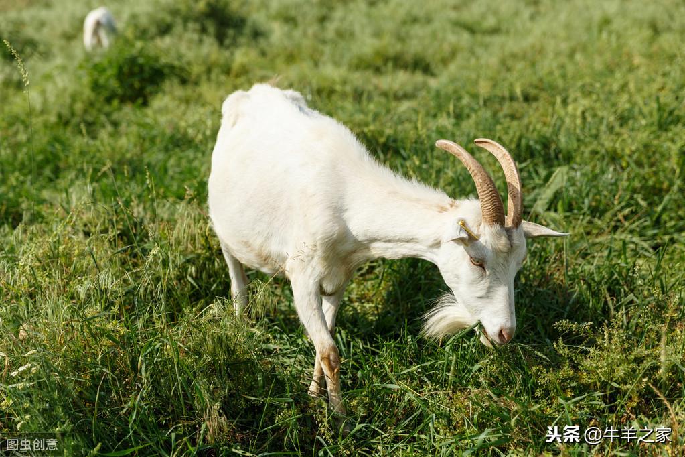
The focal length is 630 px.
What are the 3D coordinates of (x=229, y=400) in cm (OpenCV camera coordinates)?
(-62, 94, 343)

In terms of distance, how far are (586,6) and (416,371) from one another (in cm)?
936

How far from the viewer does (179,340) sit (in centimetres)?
338

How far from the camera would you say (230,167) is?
4133mm

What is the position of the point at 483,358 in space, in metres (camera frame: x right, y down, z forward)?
(0.82, 0.75, 3.64)

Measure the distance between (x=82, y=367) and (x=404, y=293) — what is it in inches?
84.3

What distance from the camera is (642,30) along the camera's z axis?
8.88m

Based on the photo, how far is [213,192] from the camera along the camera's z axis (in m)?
4.29

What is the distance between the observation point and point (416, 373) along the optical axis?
3691mm

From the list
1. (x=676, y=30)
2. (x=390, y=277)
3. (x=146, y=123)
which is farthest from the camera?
(x=676, y=30)

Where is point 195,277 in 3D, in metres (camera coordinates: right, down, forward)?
(-1.06, 0.35, 4.53)

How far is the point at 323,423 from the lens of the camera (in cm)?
347

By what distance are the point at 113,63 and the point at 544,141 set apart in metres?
5.48

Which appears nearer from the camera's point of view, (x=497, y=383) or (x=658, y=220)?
(x=497, y=383)

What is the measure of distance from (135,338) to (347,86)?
5.09m

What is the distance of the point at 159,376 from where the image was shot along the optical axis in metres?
3.27

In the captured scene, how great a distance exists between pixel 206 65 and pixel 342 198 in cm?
586

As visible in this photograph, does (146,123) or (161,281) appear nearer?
(161,281)

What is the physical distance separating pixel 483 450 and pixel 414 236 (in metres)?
1.16

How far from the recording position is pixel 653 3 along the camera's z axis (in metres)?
10.5

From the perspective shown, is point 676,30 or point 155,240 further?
point 676,30

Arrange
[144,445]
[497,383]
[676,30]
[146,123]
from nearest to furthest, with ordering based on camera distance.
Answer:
1. [144,445]
2. [497,383]
3. [146,123]
4. [676,30]

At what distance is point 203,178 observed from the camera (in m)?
5.49
